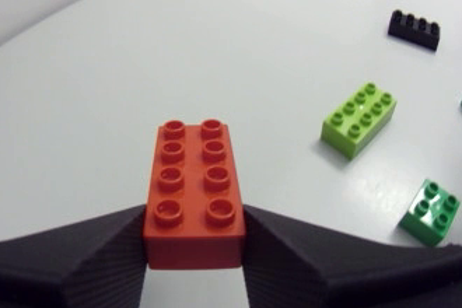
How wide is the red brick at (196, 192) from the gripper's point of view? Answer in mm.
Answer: 31 millimeters
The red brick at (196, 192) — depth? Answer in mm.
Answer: 107 millimeters
